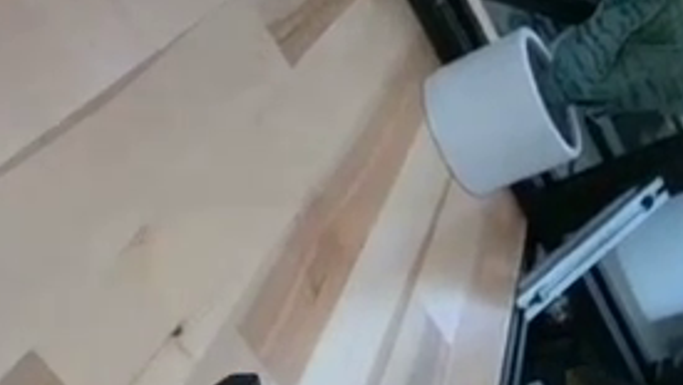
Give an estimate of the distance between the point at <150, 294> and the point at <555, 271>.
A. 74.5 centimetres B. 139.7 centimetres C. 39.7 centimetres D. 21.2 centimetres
C
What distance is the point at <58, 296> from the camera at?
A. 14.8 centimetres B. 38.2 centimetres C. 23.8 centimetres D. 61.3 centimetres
C
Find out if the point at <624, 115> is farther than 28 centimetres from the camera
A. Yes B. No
A
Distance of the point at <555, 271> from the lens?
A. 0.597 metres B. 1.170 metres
A
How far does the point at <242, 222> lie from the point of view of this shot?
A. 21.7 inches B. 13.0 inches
B
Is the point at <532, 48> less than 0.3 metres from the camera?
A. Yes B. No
B
